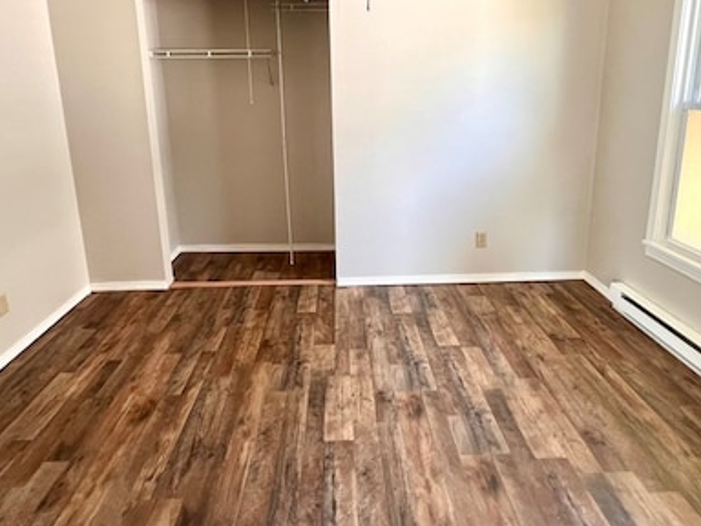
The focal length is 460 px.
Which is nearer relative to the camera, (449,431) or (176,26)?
(449,431)

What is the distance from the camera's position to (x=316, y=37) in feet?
12.0

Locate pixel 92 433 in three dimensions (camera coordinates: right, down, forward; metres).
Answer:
(-1.12, 0.71, 2.13)

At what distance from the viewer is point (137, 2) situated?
9.19 ft

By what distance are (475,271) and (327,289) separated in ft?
3.68

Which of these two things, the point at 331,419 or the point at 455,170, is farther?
the point at 455,170

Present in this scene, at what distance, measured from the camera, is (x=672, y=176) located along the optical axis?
8.51ft

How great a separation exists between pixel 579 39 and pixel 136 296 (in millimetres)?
3597

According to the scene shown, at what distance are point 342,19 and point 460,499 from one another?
2.69m

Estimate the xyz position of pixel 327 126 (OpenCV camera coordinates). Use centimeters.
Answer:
(-20, -123, 395)

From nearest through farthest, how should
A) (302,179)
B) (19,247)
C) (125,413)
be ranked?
(125,413) → (19,247) → (302,179)

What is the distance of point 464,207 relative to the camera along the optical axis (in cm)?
336

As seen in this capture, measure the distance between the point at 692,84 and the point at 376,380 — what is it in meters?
2.30

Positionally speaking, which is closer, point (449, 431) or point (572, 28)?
point (449, 431)

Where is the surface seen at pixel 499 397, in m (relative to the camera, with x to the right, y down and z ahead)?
(0.71, 0.61, 2.34)

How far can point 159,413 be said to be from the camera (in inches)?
88.7

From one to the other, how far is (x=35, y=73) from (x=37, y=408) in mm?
1935

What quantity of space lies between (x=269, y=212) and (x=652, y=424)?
125 inches

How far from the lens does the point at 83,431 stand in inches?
84.4

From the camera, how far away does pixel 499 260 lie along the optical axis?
353 centimetres

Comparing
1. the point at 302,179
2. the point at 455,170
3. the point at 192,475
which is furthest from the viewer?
the point at 302,179

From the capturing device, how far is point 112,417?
7.33 feet

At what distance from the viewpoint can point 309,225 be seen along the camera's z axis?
429 cm
